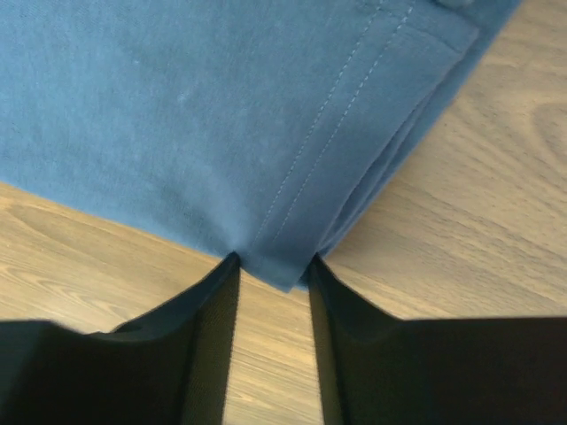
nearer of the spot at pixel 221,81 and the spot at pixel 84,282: the spot at pixel 221,81
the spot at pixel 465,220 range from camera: 122 millimeters
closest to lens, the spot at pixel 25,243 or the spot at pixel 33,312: the spot at pixel 25,243
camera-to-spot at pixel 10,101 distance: 123 millimeters
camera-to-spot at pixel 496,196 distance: 113 millimeters
